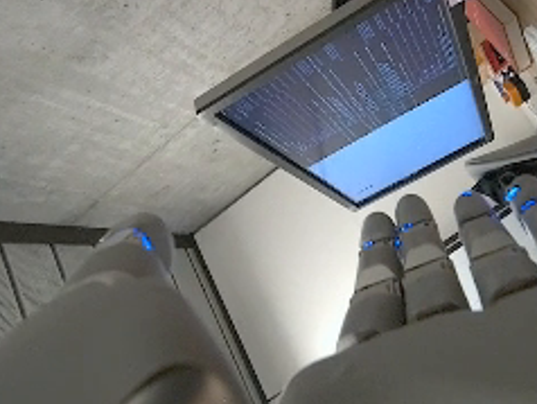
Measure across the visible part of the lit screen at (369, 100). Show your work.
Actual size ~ 33.2 cm
Edges: (276, 150), (459, 54)
Apparent size = sqrt((459 - 276)**2 + (150 - 54)**2) = 207 px
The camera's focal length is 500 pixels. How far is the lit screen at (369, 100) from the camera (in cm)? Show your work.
Depth = focal length * actual size / apparent size = 500 * 33.2 / 207 = 80.2 cm
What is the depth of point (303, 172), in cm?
93.1
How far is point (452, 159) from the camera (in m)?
1.17
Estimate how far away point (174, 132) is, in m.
1.85
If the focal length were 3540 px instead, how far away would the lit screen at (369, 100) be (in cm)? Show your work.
Depth = focal length * actual size / apparent size = 3540 * 33.2 / 207 = 567.8 cm
